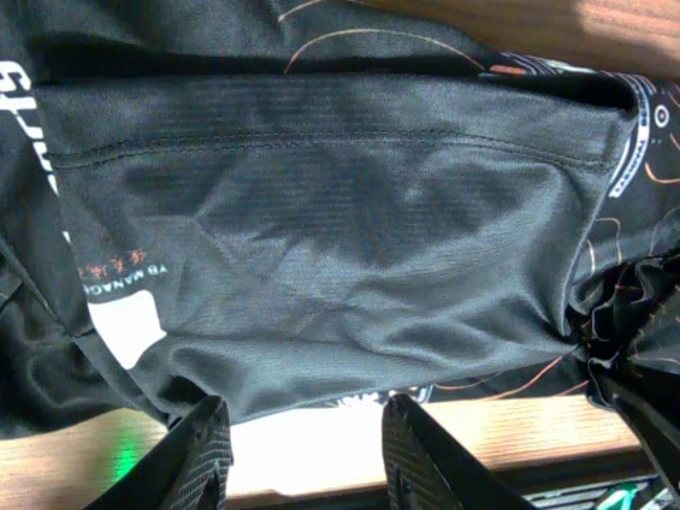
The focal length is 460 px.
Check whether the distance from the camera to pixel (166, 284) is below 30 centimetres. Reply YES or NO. YES
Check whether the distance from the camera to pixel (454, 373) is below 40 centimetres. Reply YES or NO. YES
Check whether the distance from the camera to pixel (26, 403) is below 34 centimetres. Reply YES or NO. YES
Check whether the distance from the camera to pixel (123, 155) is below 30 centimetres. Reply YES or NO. YES
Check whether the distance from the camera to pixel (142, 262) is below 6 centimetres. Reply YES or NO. NO
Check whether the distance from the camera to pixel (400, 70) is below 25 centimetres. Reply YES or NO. YES
